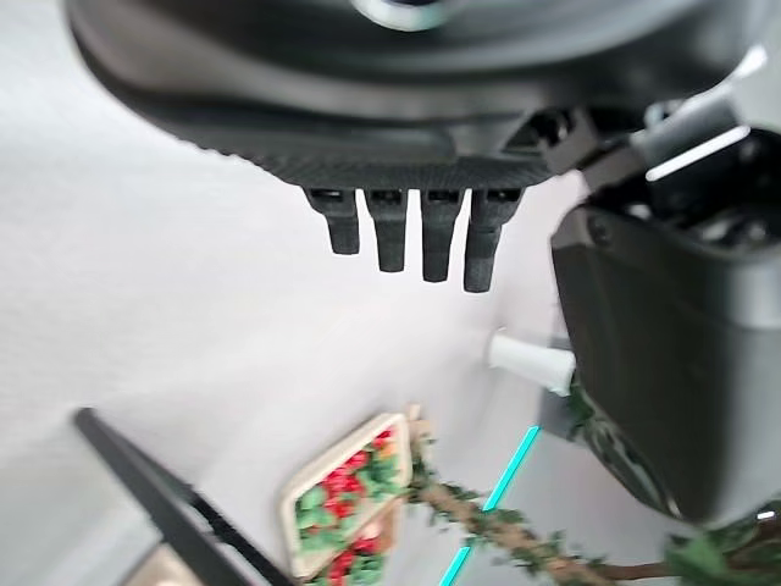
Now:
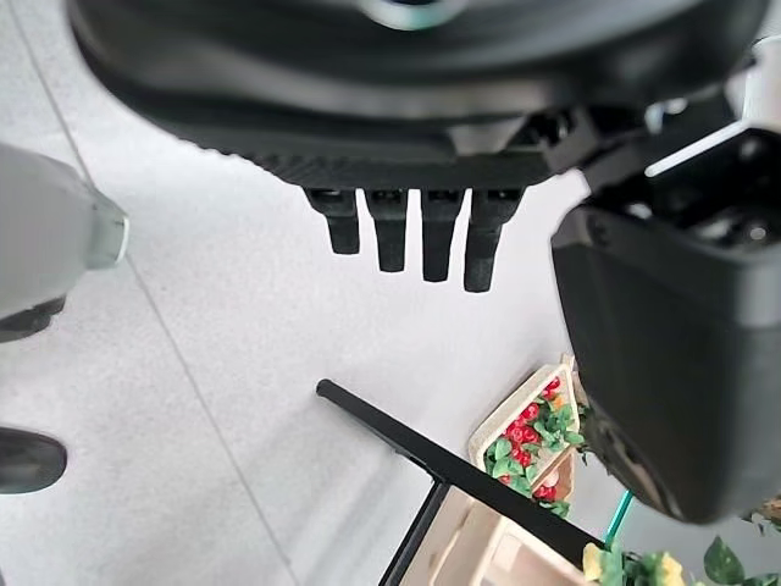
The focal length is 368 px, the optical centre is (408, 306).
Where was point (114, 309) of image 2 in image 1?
out of view
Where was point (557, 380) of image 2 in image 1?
[391, 429]
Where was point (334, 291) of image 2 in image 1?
[122, 311]
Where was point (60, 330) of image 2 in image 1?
out of view
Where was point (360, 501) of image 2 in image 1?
[119, 549]
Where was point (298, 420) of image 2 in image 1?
[38, 451]
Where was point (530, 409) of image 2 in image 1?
[357, 457]
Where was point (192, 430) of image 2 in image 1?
out of view
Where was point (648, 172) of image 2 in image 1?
on the gripper
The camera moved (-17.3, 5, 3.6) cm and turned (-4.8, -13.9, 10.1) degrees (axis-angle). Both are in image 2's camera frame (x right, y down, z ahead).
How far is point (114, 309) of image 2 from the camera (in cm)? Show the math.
In image 1: out of view, so can't triangulate
Depth ≈ 44.3 cm
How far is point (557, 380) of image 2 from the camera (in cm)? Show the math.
In image 1: (391, 429)
Lens distortion: small
Corrected for the turn = (391, 429) rotated by (4.8, 13.9, -10.1) degrees = (500, 391)
Parallax in x = 500 - 557 = -57 px
Pixels from centre = 500 - 408 = 92 px
Depth = (focal length * move right - pixels from centre * move ahead) / parallax = (368 * (-17.3) - 92 * 3.6) / (-57) = (-6366.4 - 331.2) / (-57) = -6697.6 / (-57) = 117.5 cm
